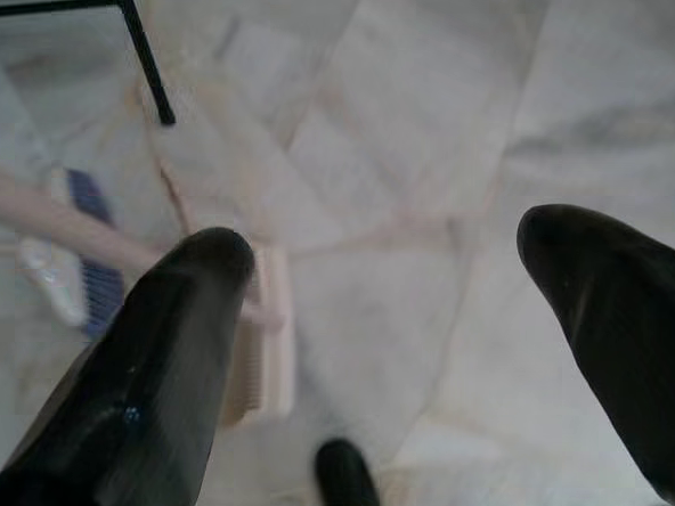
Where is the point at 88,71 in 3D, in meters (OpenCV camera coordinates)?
(-0.459, -0.335, 0.847)

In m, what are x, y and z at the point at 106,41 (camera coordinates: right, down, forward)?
(-0.432, -0.396, 0.859)

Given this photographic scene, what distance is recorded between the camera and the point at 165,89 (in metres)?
0.821

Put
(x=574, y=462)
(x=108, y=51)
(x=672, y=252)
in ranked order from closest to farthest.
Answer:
(x=672, y=252) < (x=574, y=462) < (x=108, y=51)

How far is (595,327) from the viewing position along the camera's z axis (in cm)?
7.7

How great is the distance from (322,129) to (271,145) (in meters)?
0.089

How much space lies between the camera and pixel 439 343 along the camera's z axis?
65.9 cm

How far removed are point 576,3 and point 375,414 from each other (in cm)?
80.7

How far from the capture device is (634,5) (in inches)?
32.64

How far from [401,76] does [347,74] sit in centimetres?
9.7

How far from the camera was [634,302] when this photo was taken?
0.068 meters

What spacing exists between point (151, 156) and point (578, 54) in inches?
30.45

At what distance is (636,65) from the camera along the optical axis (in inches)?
31.71

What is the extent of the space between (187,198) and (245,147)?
128 mm

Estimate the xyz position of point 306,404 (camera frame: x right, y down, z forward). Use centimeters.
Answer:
(-4.3, 20.9, 64.4)

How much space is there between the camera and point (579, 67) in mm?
805

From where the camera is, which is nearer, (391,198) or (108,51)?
(391,198)

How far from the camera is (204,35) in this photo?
0.845 m

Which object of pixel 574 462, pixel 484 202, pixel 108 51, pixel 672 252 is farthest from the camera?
pixel 108 51

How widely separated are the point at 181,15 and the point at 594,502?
1.021m

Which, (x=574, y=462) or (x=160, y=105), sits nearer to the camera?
(x=574, y=462)

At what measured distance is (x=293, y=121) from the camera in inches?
30.94

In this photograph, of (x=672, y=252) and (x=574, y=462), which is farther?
(x=574, y=462)
